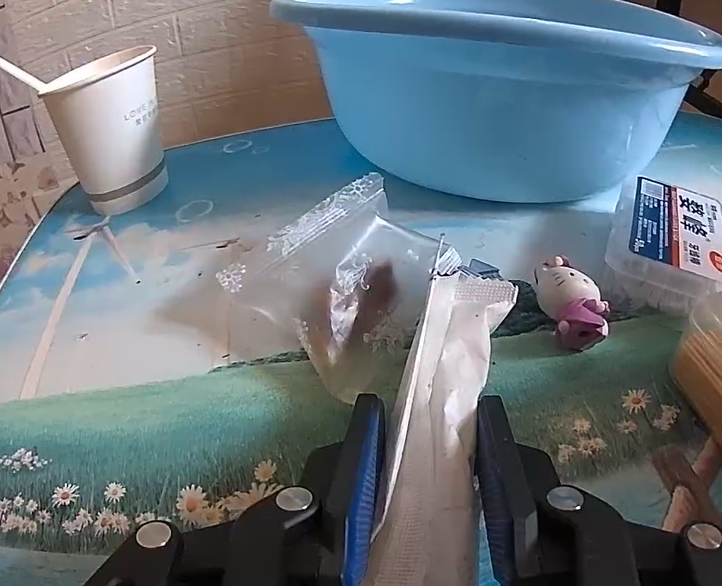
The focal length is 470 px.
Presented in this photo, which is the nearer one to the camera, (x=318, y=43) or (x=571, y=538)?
(x=571, y=538)

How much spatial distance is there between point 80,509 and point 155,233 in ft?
0.478

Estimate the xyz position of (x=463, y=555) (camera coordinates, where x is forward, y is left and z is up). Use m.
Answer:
(0.086, -0.020, -0.056)

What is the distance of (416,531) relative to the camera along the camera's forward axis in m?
0.091

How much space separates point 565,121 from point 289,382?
13.9 centimetres

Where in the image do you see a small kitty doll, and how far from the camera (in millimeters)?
[570,301], 140 millimeters

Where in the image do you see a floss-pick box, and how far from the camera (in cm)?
(672, 241), 14.6 cm

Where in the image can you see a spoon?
(14, 70)

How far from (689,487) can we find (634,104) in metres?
0.143

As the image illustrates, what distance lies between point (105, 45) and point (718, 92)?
925 mm

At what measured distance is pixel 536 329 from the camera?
0.154 m

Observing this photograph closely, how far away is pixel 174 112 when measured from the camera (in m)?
0.677

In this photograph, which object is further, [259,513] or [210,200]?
[210,200]

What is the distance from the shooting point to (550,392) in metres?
0.133

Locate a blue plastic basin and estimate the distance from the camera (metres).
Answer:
[498,96], 0.157 metres

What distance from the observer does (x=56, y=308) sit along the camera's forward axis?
0.187m

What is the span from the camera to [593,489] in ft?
0.351

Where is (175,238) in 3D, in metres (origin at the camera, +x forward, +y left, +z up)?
(0.218, 0.092, 0.026)

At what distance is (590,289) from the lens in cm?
14.2

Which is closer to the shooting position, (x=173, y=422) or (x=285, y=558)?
(x=285, y=558)

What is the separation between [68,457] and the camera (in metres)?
0.128

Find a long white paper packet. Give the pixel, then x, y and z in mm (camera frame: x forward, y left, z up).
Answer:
(429, 499), at (96, -14, -46)
